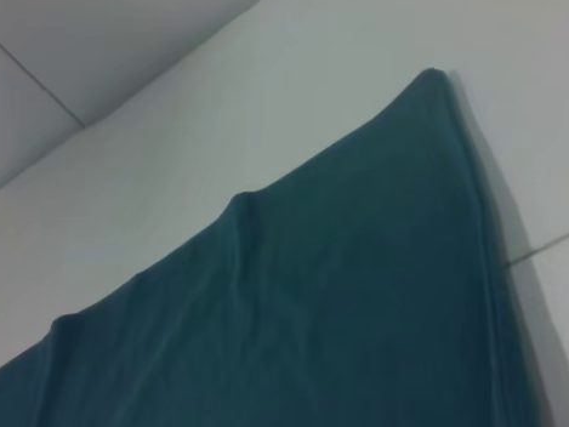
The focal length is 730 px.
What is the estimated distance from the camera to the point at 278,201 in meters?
0.510

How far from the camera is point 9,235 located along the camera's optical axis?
2.847 ft

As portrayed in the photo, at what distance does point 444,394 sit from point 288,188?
235mm

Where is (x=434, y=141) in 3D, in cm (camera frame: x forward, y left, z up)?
(43.8, -8.9, 4.2)

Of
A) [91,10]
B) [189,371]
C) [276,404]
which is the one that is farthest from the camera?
[91,10]

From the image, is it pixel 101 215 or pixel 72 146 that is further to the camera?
pixel 72 146

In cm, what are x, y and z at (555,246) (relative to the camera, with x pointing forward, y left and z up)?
(32.7, -11.8, -1.5)

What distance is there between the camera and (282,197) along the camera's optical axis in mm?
510

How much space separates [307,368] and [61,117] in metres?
0.710

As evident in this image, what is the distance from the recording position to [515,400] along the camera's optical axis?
283 mm

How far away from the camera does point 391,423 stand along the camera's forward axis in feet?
1.035

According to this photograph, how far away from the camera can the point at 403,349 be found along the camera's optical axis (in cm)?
34.0

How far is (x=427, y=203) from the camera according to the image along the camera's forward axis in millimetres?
403

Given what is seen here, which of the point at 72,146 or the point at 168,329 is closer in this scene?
the point at 168,329

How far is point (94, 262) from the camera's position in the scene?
648 millimetres

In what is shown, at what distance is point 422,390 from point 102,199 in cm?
50.2

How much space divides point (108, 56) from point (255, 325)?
59.8 cm

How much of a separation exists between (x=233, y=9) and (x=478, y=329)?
25.49 inches

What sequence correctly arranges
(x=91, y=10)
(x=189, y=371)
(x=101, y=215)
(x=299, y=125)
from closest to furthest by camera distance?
(x=189, y=371) → (x=299, y=125) → (x=101, y=215) → (x=91, y=10)

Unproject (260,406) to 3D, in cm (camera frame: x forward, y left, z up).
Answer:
(37.6, 1.2, -9.9)

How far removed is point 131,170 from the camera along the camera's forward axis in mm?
752

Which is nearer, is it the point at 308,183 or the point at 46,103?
the point at 308,183

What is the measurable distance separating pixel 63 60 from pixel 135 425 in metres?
0.618
